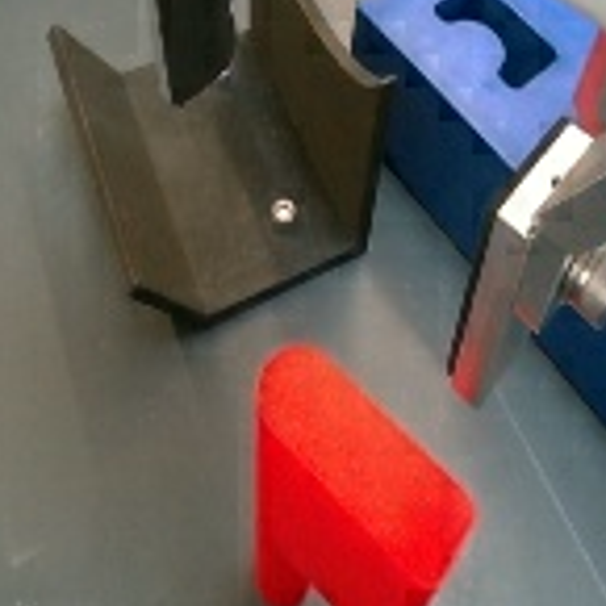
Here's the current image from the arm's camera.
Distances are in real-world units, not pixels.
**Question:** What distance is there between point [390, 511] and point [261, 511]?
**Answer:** 5.3 centimeters.

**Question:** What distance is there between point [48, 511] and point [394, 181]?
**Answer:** 18.8 centimeters.

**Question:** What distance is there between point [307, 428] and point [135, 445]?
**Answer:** 12.4 centimeters.

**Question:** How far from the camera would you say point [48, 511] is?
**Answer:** 23.4 centimeters.

